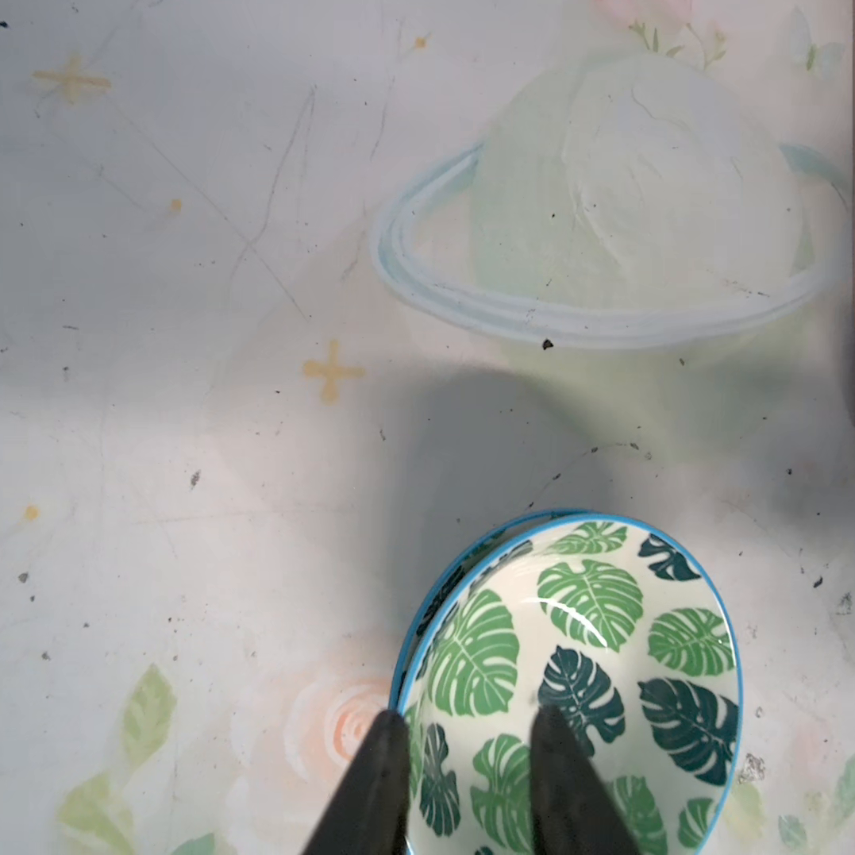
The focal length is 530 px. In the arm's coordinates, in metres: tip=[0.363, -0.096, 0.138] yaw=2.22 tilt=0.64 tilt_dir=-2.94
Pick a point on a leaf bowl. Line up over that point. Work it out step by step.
Leaf bowl: at (578, 618)
Where the gripper would land: (375, 569)
Offset right in the picture ≈ 0.077 m
Offset up in the picture ≈ -0.019 m
Picture right, in the arm's axes = (cos(yaw), sin(yaw)) = (cos(2.22), sin(2.22)) = (-0.605, 0.797)
Picture up, in the arm's axes = (-sin(yaw), cos(yaw)) = (-0.797, -0.605)
Move = offset right * picture right + offset up * picture up = 0.077 * (-0.605, 0.797) + (-0.019) * (-0.797, -0.605) = (-0.031, 0.073) m
Goal = tip + move = (0.363, -0.096) + (-0.031, 0.073) = (0.332, -0.023) m
Distance to move = sqrt((-0.031)^2 + 0.073^2) = 0.079 m
Lined up to begin with (within 0.02 m)? 0.079 >= 0.02, so no
